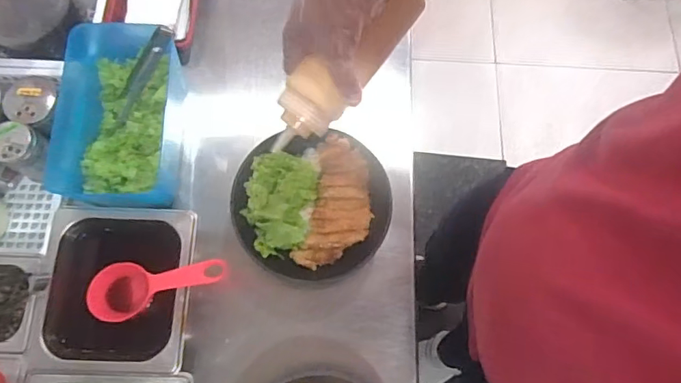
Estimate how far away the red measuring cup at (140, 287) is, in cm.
56.5
